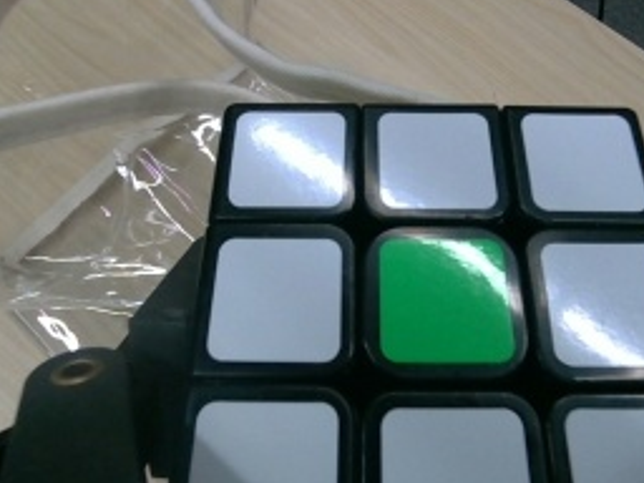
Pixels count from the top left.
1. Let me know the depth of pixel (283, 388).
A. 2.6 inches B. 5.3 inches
A.
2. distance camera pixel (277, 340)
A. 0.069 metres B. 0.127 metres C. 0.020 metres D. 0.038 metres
A.
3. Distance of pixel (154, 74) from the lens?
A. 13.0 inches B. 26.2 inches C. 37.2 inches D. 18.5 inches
A.
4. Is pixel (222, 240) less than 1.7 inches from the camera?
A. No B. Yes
A.
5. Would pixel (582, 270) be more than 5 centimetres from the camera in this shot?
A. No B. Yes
B.
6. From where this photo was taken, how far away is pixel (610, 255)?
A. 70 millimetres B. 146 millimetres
A.
